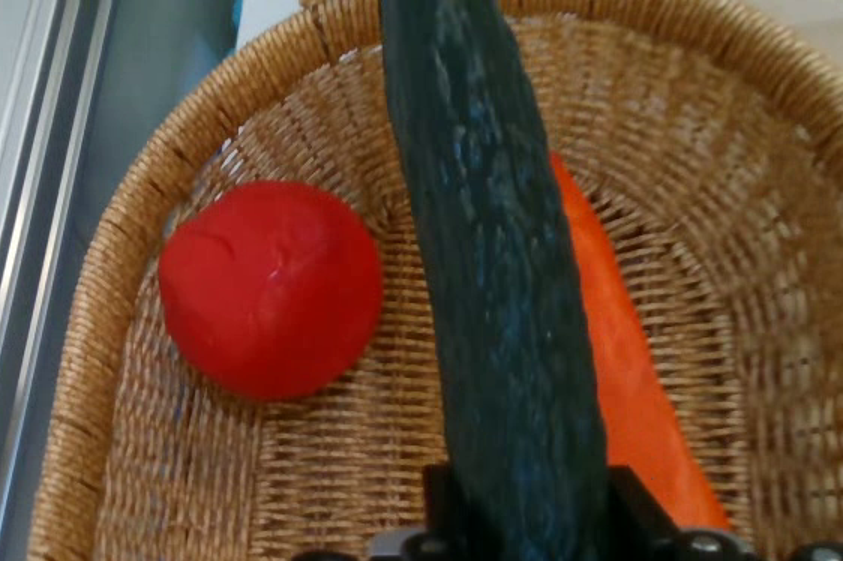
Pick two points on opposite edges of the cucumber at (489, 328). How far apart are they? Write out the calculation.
Physical size ≈ 2.6 cm
Edges: (435, 338), (584, 312)
Size in pixels = √((584 - 435)² + (338 - 312)²) = 151 px
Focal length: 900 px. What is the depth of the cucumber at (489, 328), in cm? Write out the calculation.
Depth = focal length · physical size / size in pixels = 900 · 2.6 / 151 = 15.5 cm
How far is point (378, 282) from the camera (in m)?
0.327
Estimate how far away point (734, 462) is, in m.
0.297
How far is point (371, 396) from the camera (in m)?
0.343
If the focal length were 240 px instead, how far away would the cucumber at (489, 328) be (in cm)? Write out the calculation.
Depth = focal length · physical size / size in pixels = 240 · 2.6 / 151 = 4.1 cm
